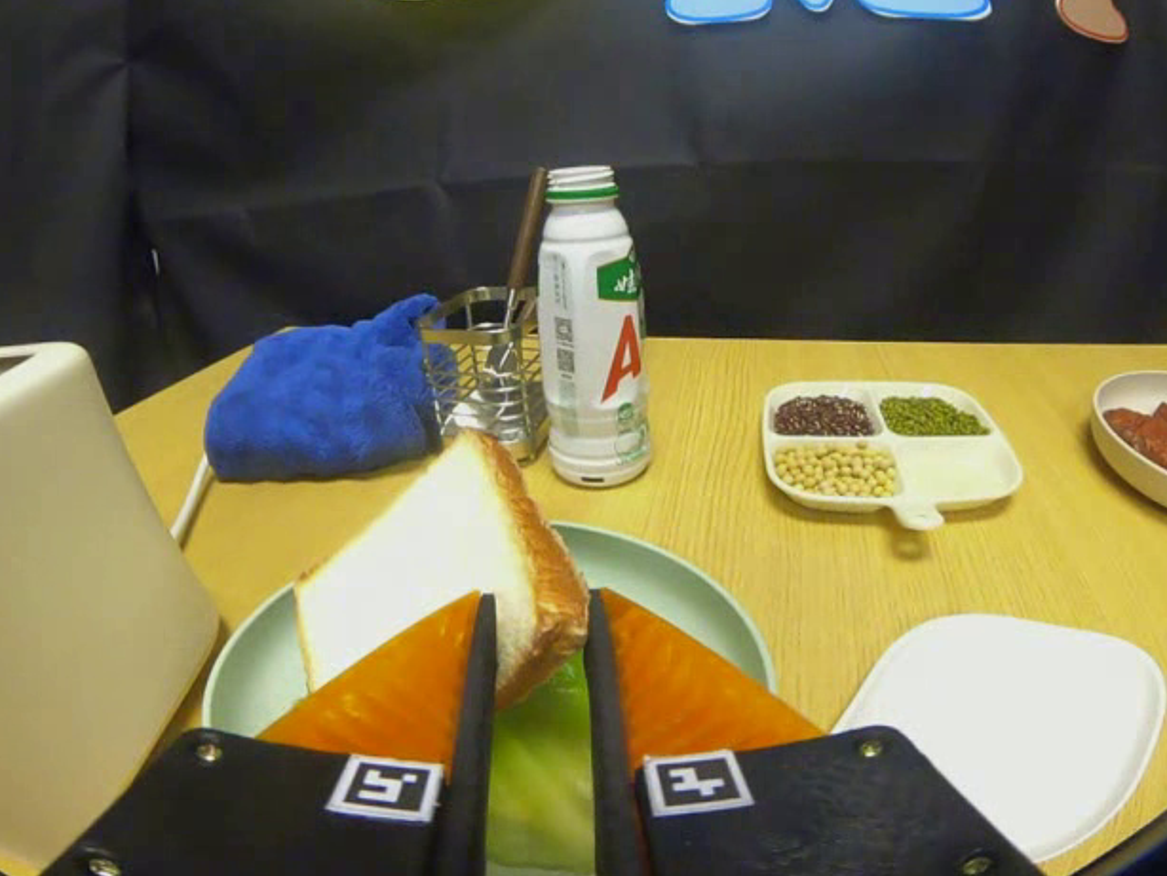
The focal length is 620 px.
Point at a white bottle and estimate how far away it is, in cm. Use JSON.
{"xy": [592, 329], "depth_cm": 34.8}
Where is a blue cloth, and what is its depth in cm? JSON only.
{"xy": [325, 399], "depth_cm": 41.8}
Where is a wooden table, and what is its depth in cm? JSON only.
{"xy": [1021, 557], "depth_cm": 23.9}
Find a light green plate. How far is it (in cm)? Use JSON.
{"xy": [690, 593], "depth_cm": 23.9}
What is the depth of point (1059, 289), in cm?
54.1
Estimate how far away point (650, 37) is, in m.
0.594
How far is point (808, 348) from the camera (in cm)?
57.6
